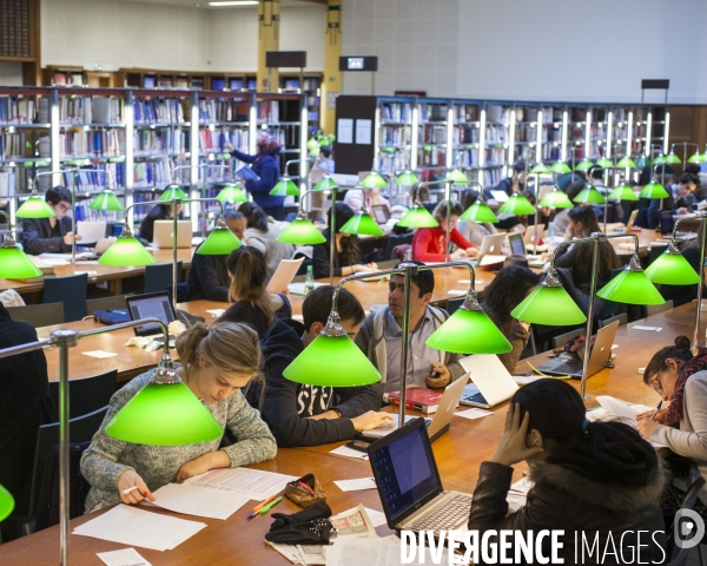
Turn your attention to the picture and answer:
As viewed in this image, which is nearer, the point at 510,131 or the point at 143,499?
the point at 143,499

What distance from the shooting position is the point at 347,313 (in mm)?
3586

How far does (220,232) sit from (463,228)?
409 centimetres

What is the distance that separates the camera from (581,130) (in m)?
16.4

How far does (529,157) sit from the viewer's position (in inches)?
594

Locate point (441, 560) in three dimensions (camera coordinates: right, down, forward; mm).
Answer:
(234, 739, 2516)

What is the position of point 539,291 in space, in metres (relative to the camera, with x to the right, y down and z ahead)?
(0.68, 0.03, 3.44)

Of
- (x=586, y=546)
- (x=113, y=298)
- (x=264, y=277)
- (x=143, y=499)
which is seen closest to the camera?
(x=586, y=546)

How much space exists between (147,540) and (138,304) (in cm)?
254

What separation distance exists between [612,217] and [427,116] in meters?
3.00

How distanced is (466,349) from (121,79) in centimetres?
1478

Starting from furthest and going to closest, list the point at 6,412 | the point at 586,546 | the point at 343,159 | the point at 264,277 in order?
1. the point at 343,159
2. the point at 264,277
3. the point at 6,412
4. the point at 586,546

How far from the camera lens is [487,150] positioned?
48.2ft

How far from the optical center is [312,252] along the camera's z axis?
7750 millimetres

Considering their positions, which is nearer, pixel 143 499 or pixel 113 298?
pixel 143 499

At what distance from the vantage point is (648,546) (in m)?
2.43

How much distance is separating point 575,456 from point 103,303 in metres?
3.76

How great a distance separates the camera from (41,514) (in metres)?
2.89

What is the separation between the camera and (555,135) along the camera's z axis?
1594 centimetres

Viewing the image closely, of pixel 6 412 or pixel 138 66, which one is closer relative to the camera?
pixel 6 412

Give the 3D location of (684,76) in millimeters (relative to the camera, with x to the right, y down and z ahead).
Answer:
(5820, -3641, 16625)

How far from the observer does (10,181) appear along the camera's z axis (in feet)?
30.9

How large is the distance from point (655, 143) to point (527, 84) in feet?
11.8
